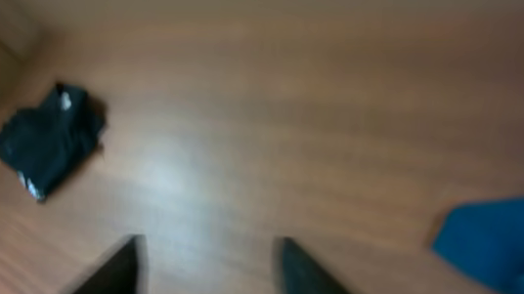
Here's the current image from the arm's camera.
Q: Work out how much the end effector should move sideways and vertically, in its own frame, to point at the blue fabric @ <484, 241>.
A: 0.287 meters right and 0.175 meters down.
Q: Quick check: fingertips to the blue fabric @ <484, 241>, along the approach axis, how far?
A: About 0.190 meters.
